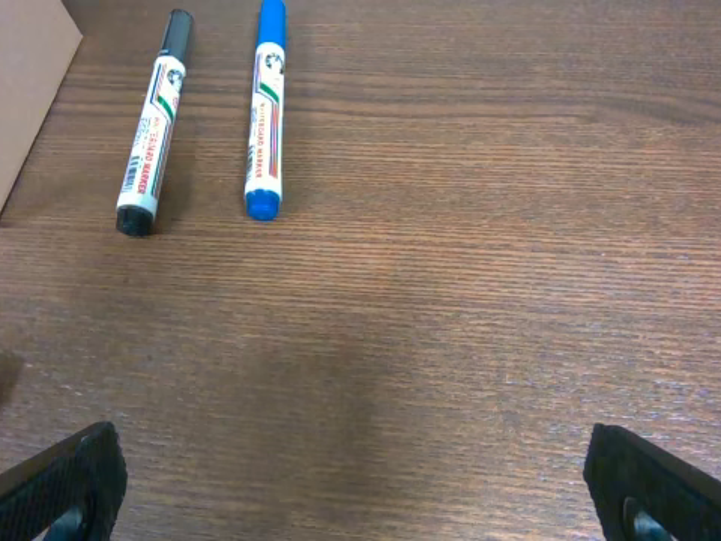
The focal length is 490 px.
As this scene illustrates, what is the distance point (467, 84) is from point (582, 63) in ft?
0.201

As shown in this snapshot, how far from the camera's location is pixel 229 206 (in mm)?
222

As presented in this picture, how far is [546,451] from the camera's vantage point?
168 mm

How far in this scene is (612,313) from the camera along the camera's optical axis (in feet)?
0.622

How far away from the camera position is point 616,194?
0.701 ft

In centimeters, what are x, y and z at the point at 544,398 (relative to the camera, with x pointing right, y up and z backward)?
(6.7, -4.7, -17.7)

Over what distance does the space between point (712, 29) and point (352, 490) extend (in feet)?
0.962

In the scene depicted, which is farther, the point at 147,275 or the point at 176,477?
the point at 147,275

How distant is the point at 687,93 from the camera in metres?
0.238

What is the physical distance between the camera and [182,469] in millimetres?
172

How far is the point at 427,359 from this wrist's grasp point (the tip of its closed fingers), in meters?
0.094

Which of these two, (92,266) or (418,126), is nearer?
(92,266)

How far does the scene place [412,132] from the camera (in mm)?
236

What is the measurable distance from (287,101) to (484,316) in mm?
148

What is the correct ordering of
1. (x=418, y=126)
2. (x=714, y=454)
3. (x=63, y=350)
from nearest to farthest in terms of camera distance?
(x=714, y=454)
(x=63, y=350)
(x=418, y=126)

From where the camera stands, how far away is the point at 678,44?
25.3 cm

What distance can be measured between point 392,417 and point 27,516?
4.91 inches

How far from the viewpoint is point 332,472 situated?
169mm

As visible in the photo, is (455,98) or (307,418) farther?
(455,98)

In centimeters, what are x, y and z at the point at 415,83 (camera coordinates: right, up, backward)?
(2.8, 9.7, -25.1)

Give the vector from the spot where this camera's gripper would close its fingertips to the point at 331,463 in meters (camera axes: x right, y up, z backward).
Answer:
(-0.010, -0.033, -0.075)

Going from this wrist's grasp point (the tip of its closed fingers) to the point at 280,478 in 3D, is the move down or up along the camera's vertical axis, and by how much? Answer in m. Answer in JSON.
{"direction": "down", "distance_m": 0.038}

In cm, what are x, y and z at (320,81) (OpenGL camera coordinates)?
(-2.1, 9.9, -25.5)

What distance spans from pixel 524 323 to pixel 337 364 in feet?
0.244

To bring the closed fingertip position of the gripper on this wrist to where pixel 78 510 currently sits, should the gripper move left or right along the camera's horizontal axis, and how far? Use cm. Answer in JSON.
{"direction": "left", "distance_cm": 4.6}

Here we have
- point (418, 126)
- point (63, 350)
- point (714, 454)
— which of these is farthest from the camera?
point (418, 126)

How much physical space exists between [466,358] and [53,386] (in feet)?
0.525
